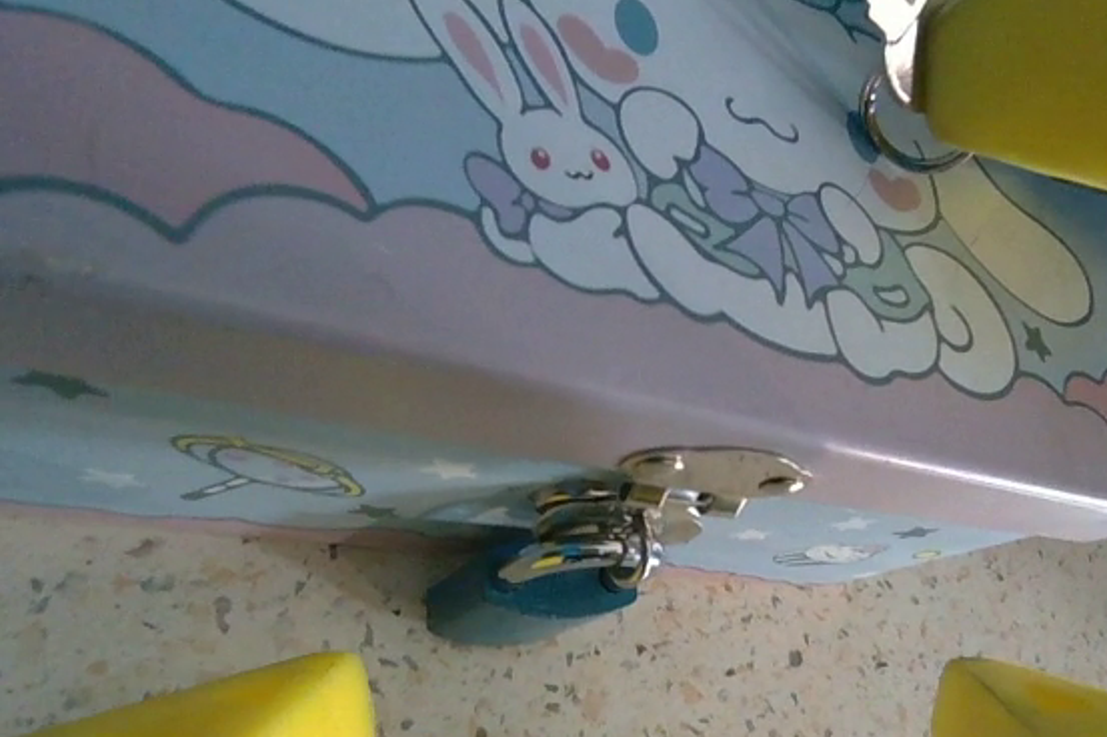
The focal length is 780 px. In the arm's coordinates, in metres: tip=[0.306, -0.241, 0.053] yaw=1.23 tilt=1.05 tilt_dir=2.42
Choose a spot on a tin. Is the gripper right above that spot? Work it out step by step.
Tin: pixel (303, 273)
Spot straight below the gripper: (512, 722)
Offset right in the picture ≈ -0.049 m
Offset up in the picture ≈ 0.022 m
Picture right, in the arm's axes = (cos(yaw), sin(yaw)) = (cos(1.23), sin(1.23)) = (0.334, 0.942)
Picture up, in the arm's axes = (-sin(yaw), cos(yaw)) = (-0.942, 0.334)
Move = offset right * picture right + offset up * picture up = -0.049 * (0.334, 0.942) + 0.022 * (-0.942, 0.334) = (-0.037, -0.039) m
New position = tip + move = (0.306, -0.241) + (-0.037, -0.039) = (0.269, -0.280) m
Length of the move = sqrt((-0.037)^2 + (-0.039)^2) = 0.054 m
Lined up (within 0.02 m)? 0.054 >= 0.02, so no
